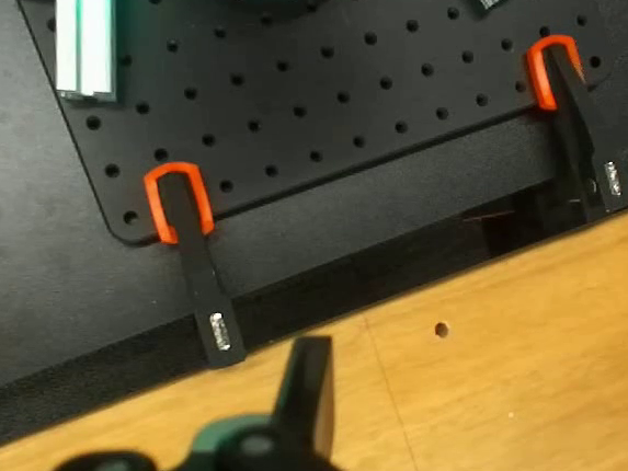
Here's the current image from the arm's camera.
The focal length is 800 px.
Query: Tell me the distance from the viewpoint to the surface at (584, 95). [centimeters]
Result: 46.7
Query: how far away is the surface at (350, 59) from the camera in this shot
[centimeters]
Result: 46.3
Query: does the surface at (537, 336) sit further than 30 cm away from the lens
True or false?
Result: True.
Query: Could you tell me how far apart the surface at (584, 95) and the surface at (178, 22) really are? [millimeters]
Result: 235
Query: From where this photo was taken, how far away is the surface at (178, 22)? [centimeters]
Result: 45.0
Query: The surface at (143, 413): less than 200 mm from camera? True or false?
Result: False.
